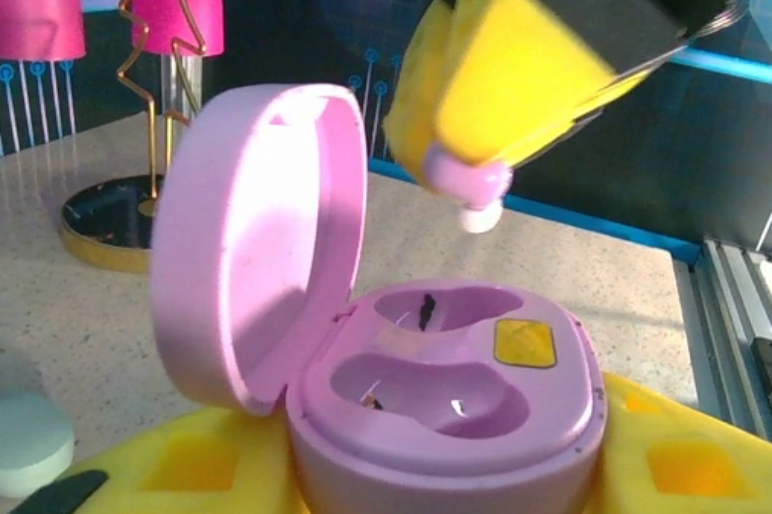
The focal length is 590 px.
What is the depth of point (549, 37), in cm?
13.0
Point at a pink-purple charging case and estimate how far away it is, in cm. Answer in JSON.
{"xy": [444, 452], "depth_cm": 5.9}
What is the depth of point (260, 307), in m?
0.08
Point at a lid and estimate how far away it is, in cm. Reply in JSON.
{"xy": [259, 227], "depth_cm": 8.2}
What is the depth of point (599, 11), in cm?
14.0
